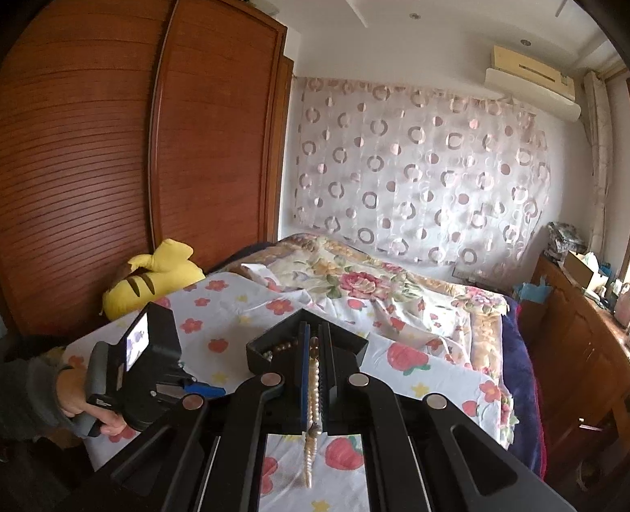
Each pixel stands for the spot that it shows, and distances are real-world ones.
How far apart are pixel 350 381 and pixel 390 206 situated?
2.09 metres

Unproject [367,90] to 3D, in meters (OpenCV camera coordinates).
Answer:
(0.453, -1.430, 1.775)

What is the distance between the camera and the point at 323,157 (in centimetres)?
215.4

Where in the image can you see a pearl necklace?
[312, 400]

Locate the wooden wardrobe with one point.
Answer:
[112,157]

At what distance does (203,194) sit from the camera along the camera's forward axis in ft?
3.40

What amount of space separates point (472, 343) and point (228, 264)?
1.13m

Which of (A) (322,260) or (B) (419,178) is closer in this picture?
(A) (322,260)

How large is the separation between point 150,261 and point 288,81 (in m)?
2.09

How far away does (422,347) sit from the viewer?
65.2 centimetres

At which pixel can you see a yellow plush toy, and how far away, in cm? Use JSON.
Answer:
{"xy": [152, 274], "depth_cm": 70.6}

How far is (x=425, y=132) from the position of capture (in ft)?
5.52

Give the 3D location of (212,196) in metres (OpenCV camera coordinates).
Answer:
(-0.481, -0.287, 1.088)

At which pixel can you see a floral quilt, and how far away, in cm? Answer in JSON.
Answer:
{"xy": [355, 279], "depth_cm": 124.4}

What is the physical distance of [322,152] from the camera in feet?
7.03

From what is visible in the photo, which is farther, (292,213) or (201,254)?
(292,213)

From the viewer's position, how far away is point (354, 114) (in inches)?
74.79

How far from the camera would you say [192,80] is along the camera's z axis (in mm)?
750

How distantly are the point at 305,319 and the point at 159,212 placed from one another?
79.6cm

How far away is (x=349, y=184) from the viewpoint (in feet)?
6.98

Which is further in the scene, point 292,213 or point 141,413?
point 292,213
